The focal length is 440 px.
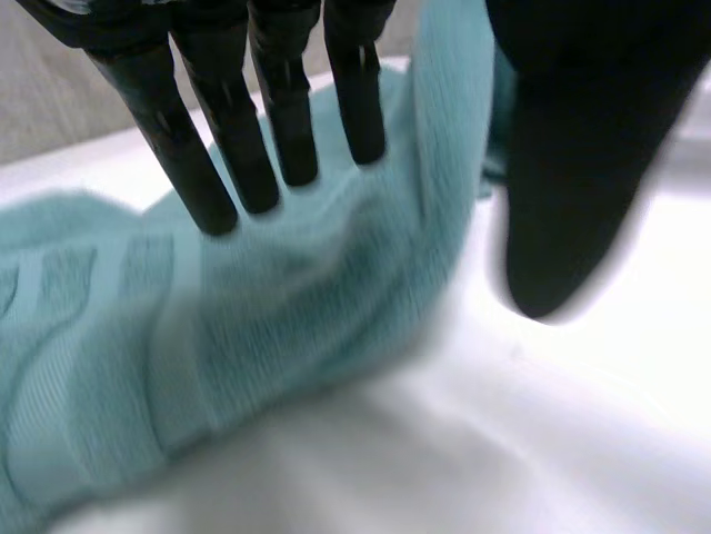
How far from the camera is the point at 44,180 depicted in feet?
1.81

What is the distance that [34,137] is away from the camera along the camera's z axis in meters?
0.62

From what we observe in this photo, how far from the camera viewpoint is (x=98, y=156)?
60.6cm

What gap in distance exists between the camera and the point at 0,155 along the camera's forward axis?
0.60 metres

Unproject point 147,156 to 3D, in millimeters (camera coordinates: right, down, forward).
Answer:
(-291, -159, 602)

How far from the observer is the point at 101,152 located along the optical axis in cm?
61.7

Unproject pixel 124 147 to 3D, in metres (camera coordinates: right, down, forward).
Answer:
(-0.337, -0.179, 0.630)

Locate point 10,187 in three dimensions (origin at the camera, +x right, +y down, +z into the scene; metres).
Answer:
(-0.433, -0.104, 0.541)

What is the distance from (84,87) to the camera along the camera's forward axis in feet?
2.10

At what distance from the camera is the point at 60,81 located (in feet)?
2.04

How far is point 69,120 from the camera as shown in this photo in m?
0.64

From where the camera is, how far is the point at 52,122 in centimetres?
63.1
